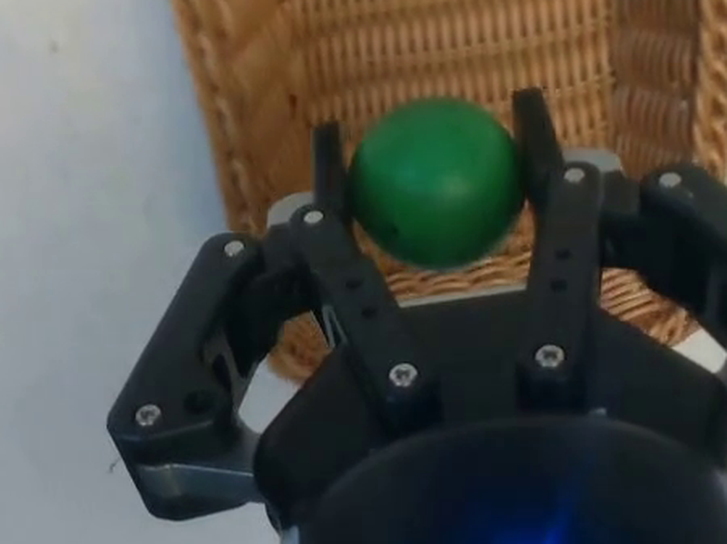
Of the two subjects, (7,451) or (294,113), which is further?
(7,451)

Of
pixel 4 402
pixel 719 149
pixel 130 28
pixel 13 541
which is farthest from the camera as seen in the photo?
pixel 13 541

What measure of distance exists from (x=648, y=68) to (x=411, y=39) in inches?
3.62

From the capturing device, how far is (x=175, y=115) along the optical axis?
16.85 inches

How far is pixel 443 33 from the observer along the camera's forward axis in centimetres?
39.7

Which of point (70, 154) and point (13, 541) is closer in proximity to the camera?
point (70, 154)

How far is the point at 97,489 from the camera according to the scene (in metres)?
0.56

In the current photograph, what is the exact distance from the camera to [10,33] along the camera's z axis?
406 mm

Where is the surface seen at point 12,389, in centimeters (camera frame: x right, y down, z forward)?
(-18.8, 6.3, 51.9)

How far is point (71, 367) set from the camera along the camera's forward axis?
1.676ft

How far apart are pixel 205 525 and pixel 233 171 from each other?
0.29 meters

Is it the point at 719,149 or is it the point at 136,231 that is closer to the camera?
the point at 719,149

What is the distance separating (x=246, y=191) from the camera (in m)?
0.38

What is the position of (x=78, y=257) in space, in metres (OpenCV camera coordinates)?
(-0.138, -0.007, 0.471)

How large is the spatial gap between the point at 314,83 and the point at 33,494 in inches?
12.37

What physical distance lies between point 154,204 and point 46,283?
75mm

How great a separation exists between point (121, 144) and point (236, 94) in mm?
95

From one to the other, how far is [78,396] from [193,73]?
0.24 meters

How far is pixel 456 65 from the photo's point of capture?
1.328 feet

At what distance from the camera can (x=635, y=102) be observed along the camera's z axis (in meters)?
0.40

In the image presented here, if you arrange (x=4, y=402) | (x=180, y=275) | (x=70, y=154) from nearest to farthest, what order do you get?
1. (x=70, y=154)
2. (x=180, y=275)
3. (x=4, y=402)

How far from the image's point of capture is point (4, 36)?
1.334 ft

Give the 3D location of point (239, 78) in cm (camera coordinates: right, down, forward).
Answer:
(-4.6, -7.2, 36.5)
